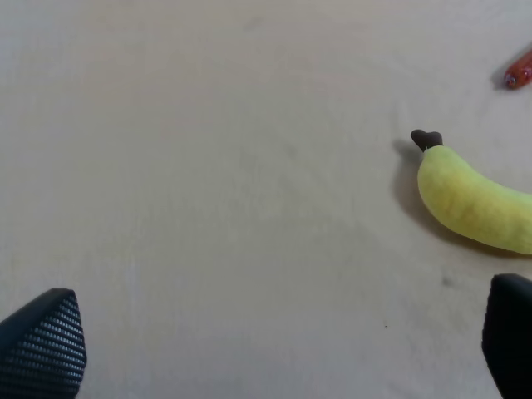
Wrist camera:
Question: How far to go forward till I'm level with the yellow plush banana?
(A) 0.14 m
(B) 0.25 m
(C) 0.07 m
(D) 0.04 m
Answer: B

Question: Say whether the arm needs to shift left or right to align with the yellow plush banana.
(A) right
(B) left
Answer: A

